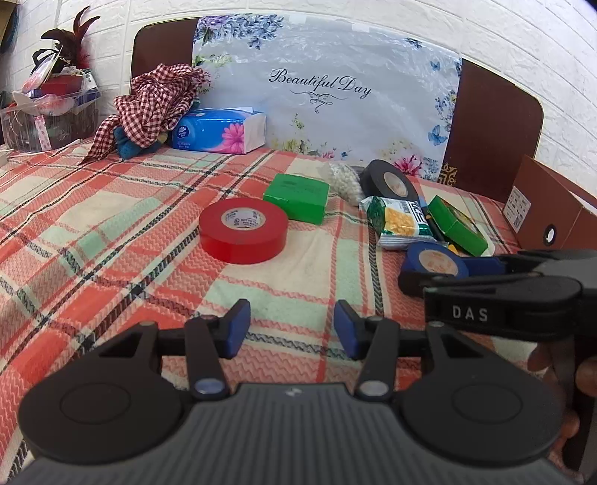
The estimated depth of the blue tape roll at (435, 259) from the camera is 20 cm.
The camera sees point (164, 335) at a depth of 9 cm.
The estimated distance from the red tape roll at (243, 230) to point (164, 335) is 13 cm.
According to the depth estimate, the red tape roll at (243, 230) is 21 cm from the camera.
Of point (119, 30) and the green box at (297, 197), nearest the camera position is the green box at (297, 197).
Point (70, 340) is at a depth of 11 cm.
